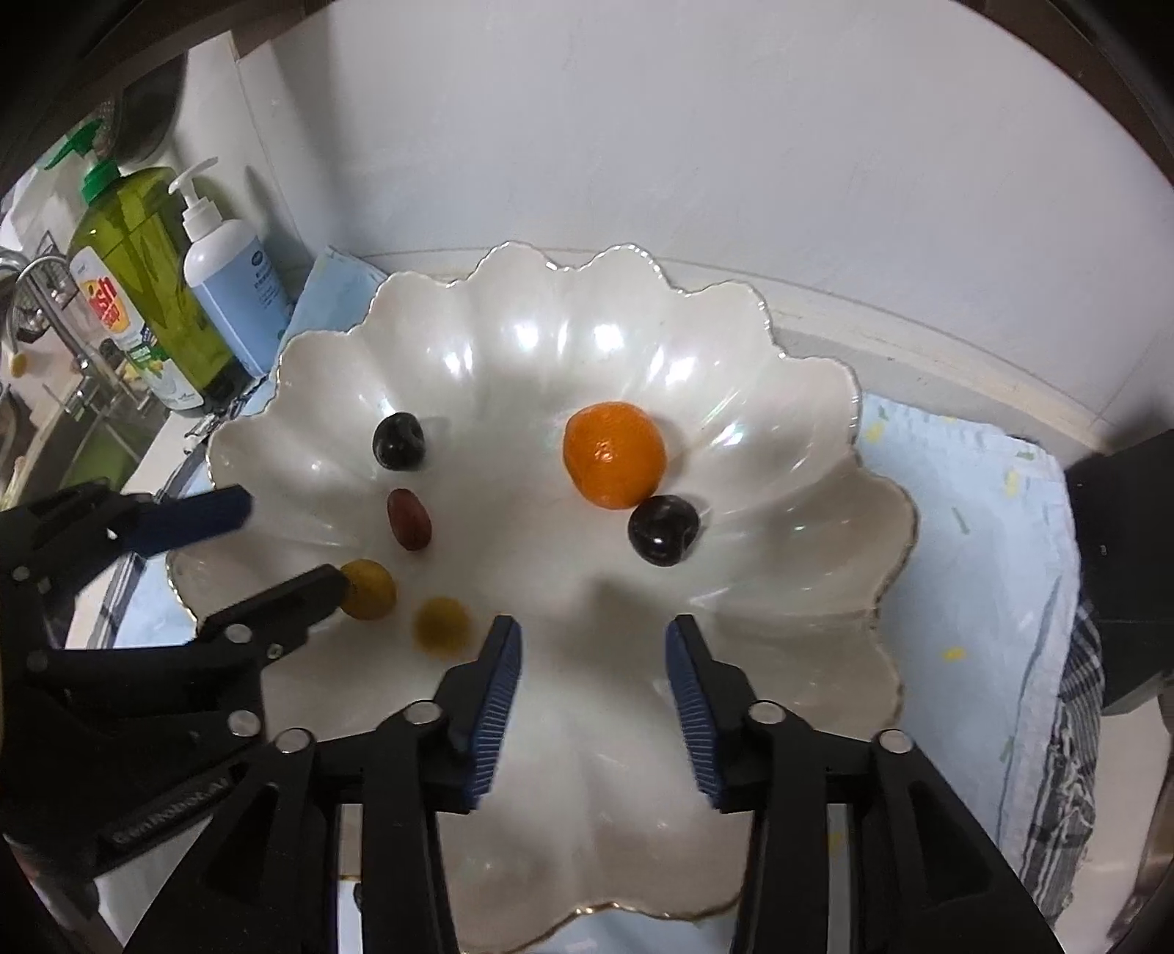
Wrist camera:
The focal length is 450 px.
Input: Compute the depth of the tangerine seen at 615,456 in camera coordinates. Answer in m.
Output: Around 0.172 metres.
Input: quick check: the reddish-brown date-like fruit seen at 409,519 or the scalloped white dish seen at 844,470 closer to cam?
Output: The scalloped white dish.
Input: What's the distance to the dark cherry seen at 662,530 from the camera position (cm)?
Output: Around 17.2 centimetres.
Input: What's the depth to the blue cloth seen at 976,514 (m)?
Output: Around 0.179 metres.
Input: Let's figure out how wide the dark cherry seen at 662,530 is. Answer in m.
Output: Around 0.026 metres.
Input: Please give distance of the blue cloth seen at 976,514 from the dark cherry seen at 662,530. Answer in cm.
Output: Around 18.0 centimetres.
